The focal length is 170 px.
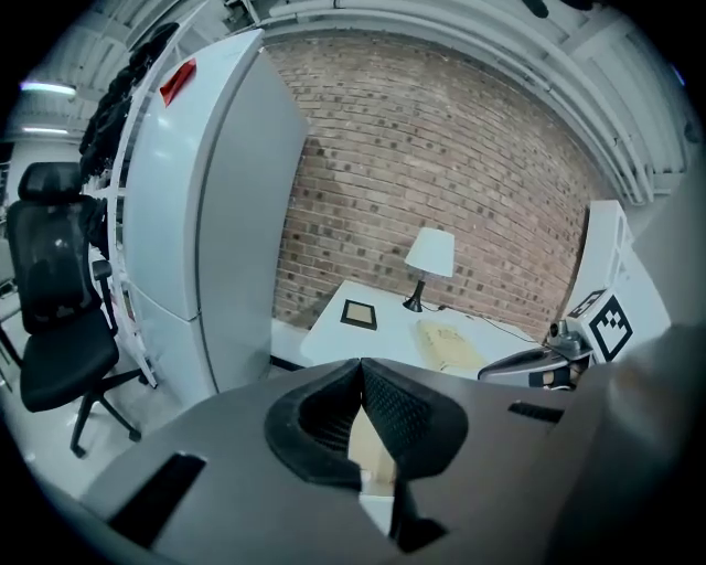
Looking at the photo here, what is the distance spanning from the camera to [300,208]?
830 mm

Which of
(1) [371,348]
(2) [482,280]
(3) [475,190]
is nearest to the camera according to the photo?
(1) [371,348]

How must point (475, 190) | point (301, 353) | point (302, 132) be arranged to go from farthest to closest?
1. point (475, 190)
2. point (302, 132)
3. point (301, 353)

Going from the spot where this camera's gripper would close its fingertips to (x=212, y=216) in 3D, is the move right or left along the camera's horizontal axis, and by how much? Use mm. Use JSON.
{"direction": "left", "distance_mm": 403}

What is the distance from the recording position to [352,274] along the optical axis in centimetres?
90.4

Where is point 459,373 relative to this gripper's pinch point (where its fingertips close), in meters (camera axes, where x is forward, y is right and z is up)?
(0.229, 0.247, -0.174)

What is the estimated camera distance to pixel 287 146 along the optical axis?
1.848 feet

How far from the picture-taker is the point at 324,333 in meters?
0.415

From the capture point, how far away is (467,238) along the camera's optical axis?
0.804 meters

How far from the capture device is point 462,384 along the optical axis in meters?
0.060

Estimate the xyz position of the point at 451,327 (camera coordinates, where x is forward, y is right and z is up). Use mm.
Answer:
(525, 337, -163)

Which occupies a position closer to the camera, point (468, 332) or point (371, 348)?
point (371, 348)

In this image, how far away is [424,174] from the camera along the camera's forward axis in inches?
29.12

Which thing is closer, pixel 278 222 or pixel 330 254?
pixel 278 222

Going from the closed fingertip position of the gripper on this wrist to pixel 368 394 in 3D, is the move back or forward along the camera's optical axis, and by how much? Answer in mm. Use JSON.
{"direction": "back", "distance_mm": 18}

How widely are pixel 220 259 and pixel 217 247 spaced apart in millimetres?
41

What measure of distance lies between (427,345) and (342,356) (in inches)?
9.67

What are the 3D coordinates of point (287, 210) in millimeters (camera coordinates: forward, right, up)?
(838, -371, 387)

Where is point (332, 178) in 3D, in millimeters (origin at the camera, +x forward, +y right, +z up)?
(781, -117, 531)

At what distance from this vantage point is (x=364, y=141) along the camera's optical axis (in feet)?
2.351

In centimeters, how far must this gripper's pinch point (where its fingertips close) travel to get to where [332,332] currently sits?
33.8

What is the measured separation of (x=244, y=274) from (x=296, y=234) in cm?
37.9

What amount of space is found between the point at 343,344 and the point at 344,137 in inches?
38.05

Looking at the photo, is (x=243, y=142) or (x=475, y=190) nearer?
(x=243, y=142)

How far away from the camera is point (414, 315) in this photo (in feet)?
2.248

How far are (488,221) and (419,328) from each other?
77.2cm

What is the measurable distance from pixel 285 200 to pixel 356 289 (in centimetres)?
56.0
